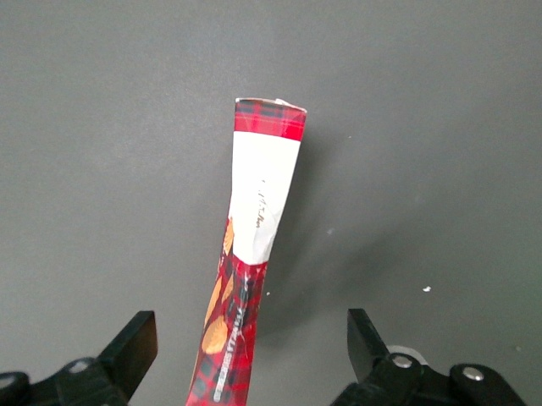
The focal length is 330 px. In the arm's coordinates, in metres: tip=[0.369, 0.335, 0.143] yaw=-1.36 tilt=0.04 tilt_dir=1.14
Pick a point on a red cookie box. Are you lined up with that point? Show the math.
Red cookie box: at (249, 255)
Spot straight below the gripper: (254, 289)
Offset right in the picture ~ -0.001 m
Offset up in the picture ~ 0.022 m
Picture right, in the arm's axes = (cos(yaw), sin(yaw)) = (cos(-1.36), sin(-1.36)) = (0.209, -0.978)
Picture up, in the arm's axes = (-sin(yaw), cos(yaw)) = (0.978, 0.209)
Move = offset right * picture right + offset up * picture up = -0.001 * (0.209, -0.978) + 0.022 * (0.978, 0.209) = (0.021, 0.006) m
New position = tip + move = (0.369, 0.335) + (0.021, 0.006) = (0.390, 0.341) m
Distance to move = sqrt(0.021**2 + 0.006**2) = 0.022 m
Lined up (within 0.02 m)? 0.022 >= 0.02, so no
